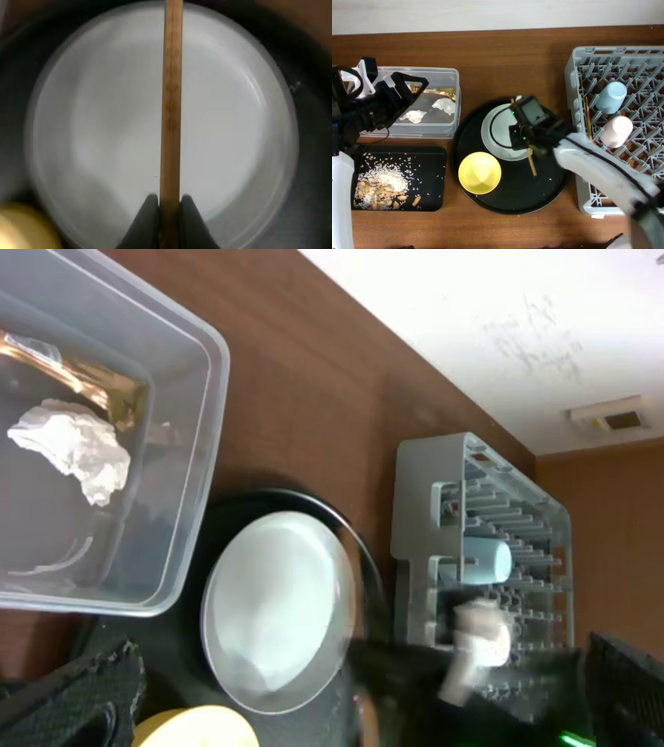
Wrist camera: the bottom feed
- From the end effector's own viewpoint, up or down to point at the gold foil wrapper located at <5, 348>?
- Up.
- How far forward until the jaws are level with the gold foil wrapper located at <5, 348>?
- 19.4 centimeters.
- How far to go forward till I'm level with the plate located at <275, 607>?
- 27.8 centimeters.
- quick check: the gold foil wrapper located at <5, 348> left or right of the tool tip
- Left.
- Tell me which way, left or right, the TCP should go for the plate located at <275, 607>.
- Left.
